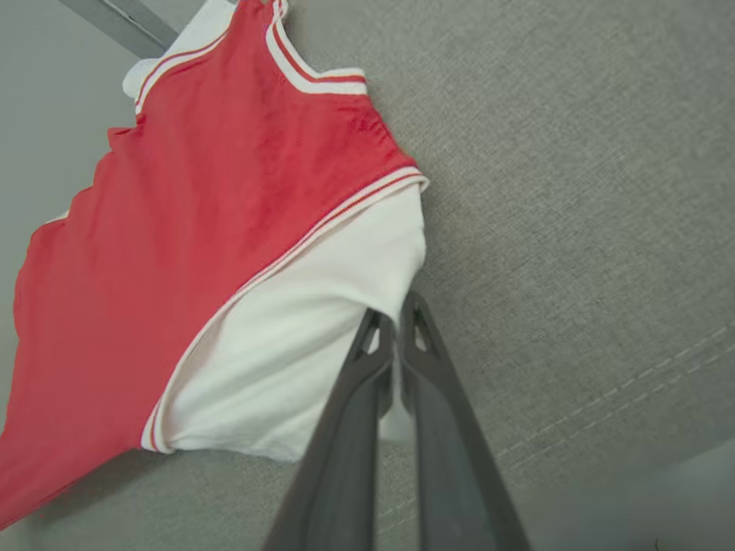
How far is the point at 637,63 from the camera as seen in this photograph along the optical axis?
12.9 cm

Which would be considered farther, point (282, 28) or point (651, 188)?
point (282, 28)

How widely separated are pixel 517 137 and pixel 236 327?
135mm

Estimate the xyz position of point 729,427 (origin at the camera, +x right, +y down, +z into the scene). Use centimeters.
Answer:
(11.2, 4.7, 10.9)

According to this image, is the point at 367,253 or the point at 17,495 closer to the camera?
the point at 367,253

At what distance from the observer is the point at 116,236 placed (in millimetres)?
272

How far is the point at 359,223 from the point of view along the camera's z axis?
0.150 meters

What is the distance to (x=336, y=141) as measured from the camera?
0.181 m

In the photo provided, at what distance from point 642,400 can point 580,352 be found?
0.024 m

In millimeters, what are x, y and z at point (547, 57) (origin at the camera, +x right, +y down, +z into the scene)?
(72, -88, 147)

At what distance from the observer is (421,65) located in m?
0.179

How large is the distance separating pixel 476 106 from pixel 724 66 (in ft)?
0.276

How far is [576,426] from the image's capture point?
0.421 ft

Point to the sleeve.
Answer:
[305,337]

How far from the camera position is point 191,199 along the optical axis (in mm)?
226

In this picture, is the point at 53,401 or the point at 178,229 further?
the point at 53,401

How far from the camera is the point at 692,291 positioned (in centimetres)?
11.6

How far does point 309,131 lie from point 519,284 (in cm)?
12.7
